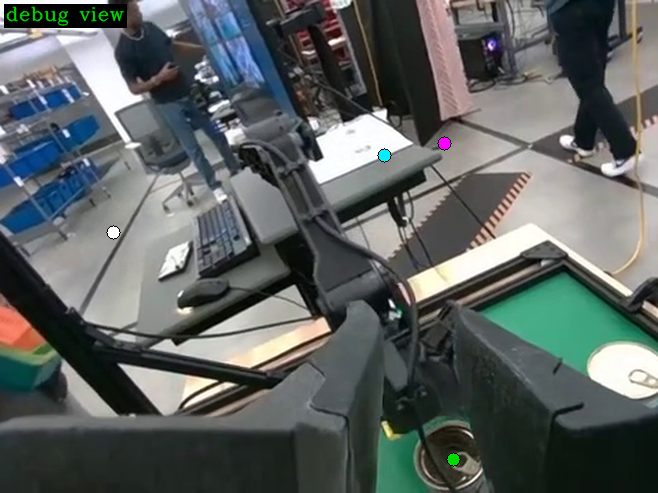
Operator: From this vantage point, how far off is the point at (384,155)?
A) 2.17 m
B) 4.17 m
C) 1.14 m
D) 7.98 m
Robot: C
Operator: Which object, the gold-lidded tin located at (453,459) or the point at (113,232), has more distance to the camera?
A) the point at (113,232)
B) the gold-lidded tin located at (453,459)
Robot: A
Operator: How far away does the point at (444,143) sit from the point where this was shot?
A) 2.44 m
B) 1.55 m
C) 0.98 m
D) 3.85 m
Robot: D
